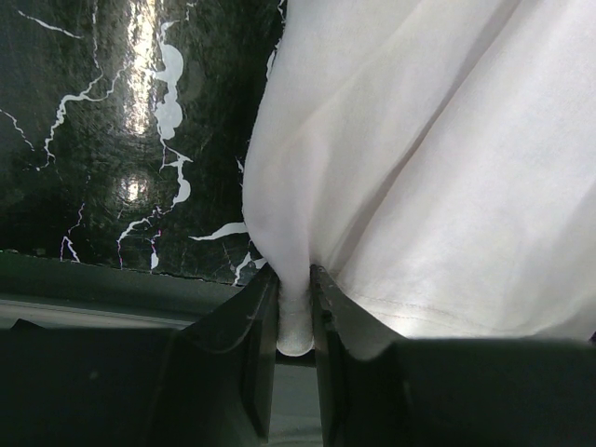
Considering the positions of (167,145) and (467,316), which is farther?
(467,316)

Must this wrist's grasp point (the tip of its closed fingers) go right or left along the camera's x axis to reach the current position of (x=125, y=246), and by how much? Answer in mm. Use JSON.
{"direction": "left", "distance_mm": 64}

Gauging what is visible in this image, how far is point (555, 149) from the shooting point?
5.35 inches

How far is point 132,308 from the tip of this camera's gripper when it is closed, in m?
0.07

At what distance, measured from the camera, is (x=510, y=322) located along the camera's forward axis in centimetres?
17.7

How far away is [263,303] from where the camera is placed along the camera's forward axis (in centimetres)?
10.1

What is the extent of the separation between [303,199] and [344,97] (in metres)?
0.04

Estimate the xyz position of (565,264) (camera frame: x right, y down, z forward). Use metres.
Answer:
(0.121, 0.017, 0.163)

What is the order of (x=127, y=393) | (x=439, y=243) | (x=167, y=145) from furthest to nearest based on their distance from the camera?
(x=439, y=243) → (x=167, y=145) → (x=127, y=393)

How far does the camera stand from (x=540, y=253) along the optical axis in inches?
6.26

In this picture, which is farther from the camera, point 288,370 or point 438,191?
point 288,370

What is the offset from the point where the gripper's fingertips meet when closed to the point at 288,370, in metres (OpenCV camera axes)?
(-0.004, 0.053, 0.034)

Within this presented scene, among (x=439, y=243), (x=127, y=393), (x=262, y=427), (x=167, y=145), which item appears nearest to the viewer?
(x=127, y=393)

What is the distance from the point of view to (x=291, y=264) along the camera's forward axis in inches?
5.29

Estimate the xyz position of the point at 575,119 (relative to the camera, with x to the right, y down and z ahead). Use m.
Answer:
(0.101, -0.039, 0.132)

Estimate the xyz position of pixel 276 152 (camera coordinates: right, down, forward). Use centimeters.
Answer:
(-0.8, -2.5, 12.2)

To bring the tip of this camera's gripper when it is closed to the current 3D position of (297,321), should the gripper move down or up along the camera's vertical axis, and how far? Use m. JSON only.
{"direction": "down", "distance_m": 0.019}

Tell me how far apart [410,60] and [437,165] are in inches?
1.49

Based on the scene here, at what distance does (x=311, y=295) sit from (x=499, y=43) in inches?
4.20

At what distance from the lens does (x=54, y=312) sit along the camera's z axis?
0.16 metres

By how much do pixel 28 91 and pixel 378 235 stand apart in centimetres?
12.5

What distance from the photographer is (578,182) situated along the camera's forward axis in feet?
0.47

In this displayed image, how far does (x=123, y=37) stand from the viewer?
104mm

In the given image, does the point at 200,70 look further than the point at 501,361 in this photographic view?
Yes

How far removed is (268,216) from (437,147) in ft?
0.21

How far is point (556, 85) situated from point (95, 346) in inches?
6.13

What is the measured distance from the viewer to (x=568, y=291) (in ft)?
0.56
